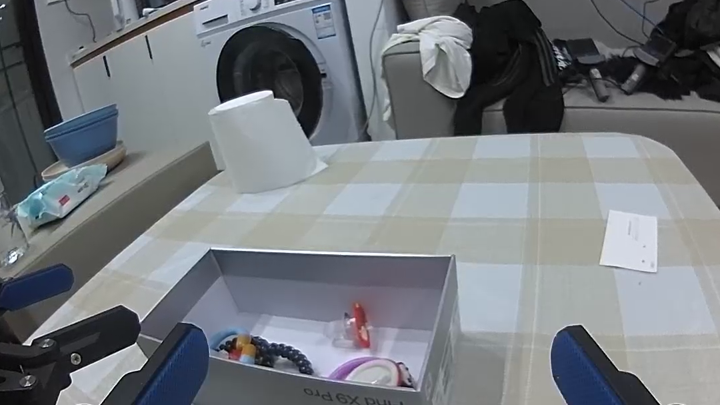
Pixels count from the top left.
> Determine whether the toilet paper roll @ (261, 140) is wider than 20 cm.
no
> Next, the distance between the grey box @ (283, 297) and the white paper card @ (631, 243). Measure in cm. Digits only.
28.5
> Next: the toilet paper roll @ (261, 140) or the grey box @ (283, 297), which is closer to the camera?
grey box
